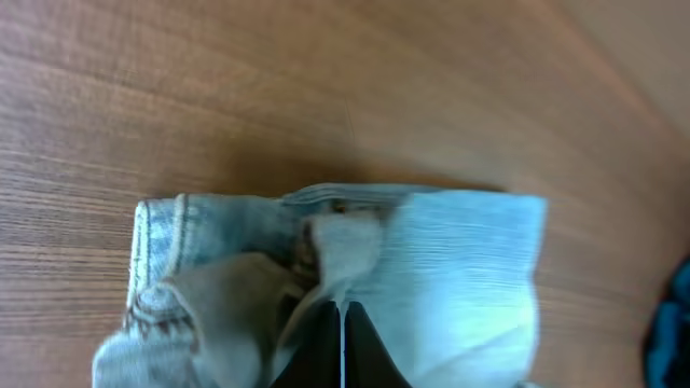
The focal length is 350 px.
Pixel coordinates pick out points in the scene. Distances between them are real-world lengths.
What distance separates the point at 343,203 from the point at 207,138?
0.250 ft

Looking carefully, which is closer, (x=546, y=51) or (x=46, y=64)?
(x=46, y=64)

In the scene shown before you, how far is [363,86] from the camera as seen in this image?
20.0 centimetres

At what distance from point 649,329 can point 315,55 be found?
0.596 metres

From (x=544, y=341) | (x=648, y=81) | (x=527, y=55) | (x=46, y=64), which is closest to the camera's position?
(x=46, y=64)

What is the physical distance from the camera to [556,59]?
0.960ft

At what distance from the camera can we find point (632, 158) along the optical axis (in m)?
0.390

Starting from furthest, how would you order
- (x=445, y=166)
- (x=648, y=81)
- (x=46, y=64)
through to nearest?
(x=648, y=81)
(x=445, y=166)
(x=46, y=64)

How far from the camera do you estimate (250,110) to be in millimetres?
169

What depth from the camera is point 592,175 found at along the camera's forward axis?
349 mm

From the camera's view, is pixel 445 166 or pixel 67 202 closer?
pixel 67 202

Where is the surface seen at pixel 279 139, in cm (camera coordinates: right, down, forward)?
(-3.4, -2.8, 17.9)

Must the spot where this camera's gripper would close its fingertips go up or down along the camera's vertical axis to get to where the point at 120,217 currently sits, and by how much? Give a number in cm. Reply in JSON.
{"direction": "up", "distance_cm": 2.4}

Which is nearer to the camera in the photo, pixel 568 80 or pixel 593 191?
pixel 568 80

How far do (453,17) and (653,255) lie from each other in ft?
1.500

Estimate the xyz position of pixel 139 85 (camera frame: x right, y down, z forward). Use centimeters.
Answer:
(-8.6, -4.5, 14.4)

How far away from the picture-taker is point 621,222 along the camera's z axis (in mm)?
398

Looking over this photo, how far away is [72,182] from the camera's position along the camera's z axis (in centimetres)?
13.7

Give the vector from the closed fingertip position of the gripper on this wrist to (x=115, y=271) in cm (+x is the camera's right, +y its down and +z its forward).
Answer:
(-9.7, -0.1, 5.3)

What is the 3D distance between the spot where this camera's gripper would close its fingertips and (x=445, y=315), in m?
0.153

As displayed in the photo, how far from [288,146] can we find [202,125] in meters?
0.043

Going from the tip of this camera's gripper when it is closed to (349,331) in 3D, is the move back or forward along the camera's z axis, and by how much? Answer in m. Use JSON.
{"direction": "back", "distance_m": 0.020}

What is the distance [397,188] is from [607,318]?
371 mm

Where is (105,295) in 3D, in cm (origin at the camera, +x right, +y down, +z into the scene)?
(-10.2, 4.3, 14.7)

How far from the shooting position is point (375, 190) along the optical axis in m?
0.207

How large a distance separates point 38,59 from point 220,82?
6.5 centimetres

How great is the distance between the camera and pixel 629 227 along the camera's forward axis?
0.410 m
